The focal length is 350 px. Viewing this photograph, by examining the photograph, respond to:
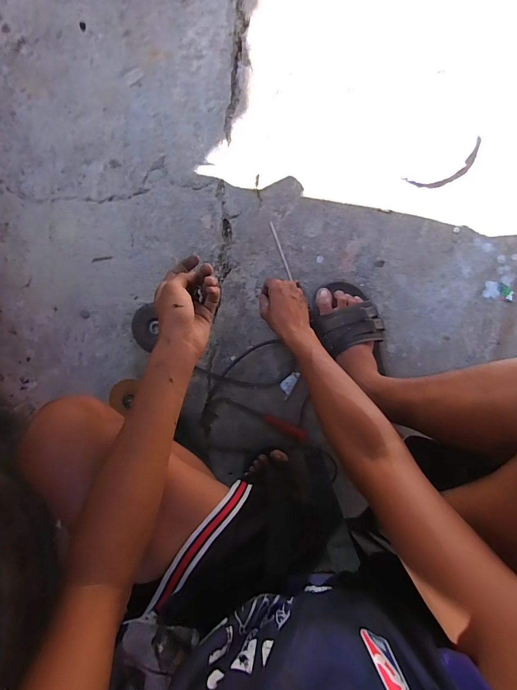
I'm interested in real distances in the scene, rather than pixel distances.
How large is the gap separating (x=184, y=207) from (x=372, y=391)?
47.7cm

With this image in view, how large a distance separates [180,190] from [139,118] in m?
0.142

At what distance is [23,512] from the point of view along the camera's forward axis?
66.0cm

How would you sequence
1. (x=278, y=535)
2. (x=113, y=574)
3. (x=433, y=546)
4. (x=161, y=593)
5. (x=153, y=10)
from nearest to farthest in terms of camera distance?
(x=433, y=546) < (x=113, y=574) < (x=161, y=593) < (x=278, y=535) < (x=153, y=10)

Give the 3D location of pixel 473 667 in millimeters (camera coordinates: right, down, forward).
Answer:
(130, 194, 211)

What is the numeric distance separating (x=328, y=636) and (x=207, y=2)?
34.87 inches

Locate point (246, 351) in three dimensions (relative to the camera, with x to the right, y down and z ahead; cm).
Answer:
(-2.5, 1.4, 69.8)

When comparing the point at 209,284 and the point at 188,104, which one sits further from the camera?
the point at 188,104

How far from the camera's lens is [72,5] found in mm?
604

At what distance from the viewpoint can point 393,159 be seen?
0.653 meters

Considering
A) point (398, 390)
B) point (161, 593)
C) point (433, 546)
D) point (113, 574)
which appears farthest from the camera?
point (398, 390)

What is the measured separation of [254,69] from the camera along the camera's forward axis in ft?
2.022

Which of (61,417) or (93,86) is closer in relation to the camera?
(61,417)

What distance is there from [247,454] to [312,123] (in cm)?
64.8

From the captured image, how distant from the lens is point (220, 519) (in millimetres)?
429

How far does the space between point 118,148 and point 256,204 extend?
0.902 feet

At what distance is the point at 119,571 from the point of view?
333mm

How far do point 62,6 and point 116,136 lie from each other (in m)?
0.218

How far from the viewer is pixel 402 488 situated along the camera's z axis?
13.35 inches

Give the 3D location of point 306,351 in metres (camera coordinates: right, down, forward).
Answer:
(0.072, 0.009, 0.523)

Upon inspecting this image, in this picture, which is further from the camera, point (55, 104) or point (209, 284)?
point (55, 104)

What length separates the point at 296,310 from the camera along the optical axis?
579 mm

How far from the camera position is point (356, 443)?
414 mm
